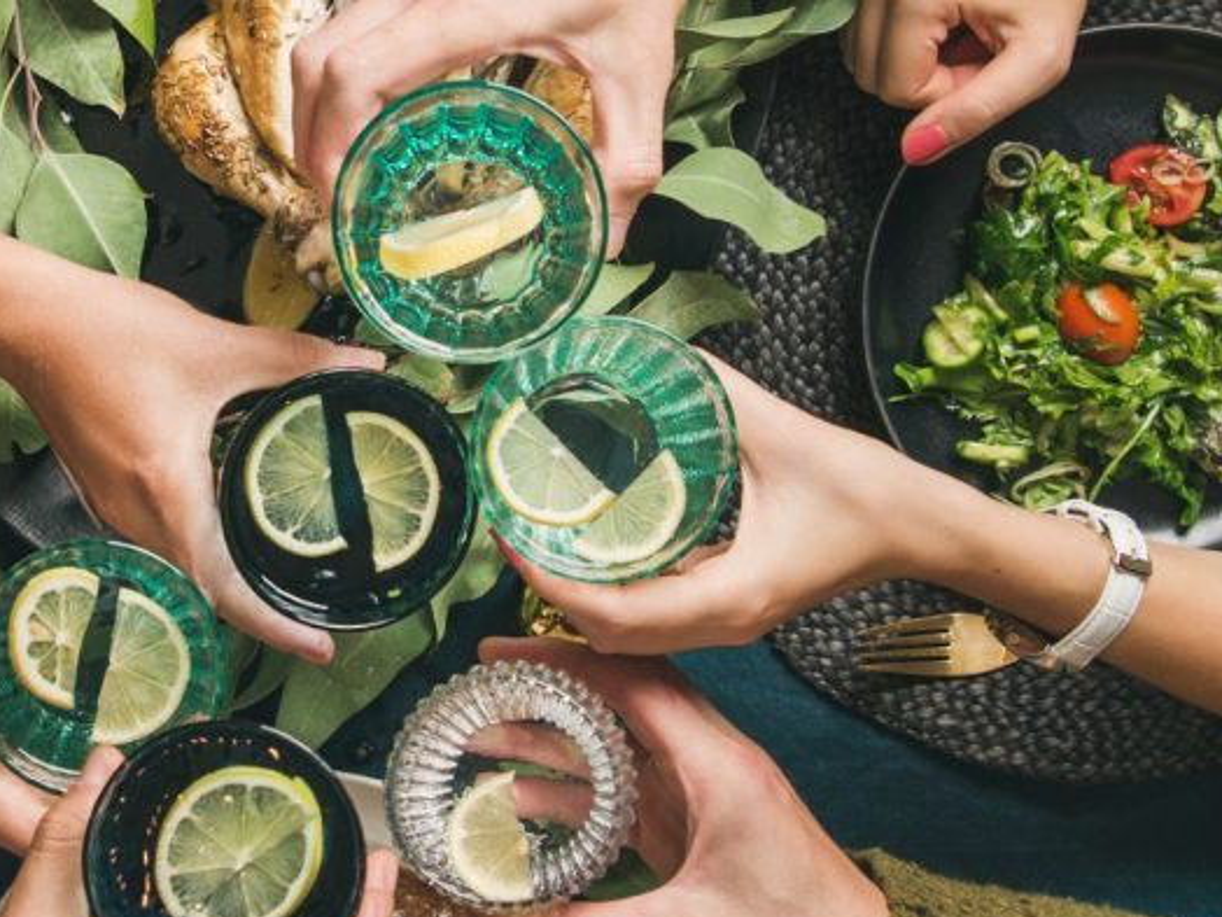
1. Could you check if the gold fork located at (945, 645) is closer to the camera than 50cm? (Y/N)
N
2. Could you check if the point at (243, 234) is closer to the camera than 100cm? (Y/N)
Y
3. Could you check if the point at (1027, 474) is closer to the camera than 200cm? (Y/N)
Y
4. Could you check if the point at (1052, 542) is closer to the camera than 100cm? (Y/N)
Y
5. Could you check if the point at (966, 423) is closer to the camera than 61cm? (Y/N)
N
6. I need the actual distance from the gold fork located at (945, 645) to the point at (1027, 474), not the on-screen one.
9.1cm
